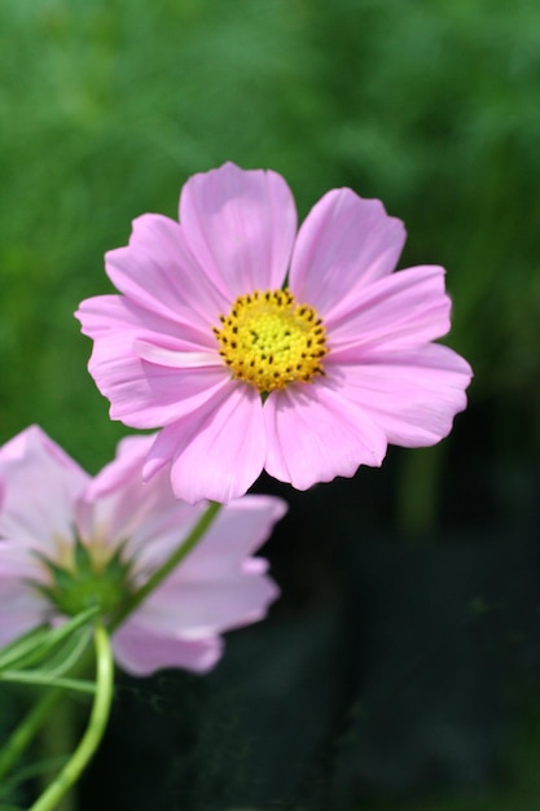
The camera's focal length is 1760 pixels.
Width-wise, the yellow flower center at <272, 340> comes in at 0.018 meters.
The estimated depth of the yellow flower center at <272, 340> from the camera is 0.323 meters.
